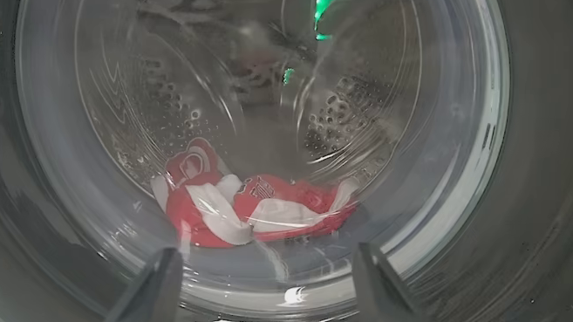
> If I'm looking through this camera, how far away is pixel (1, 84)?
10.8in
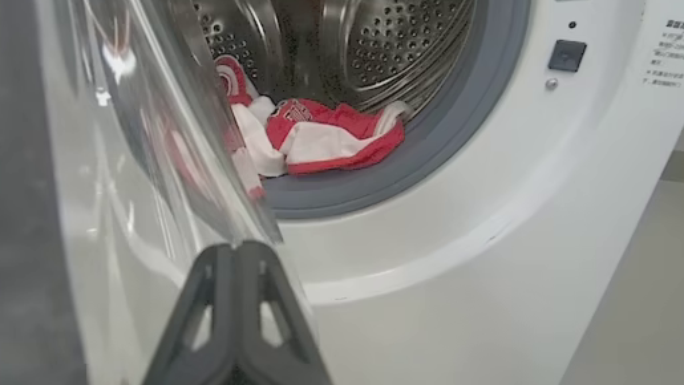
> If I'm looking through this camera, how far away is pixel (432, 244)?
21.7in
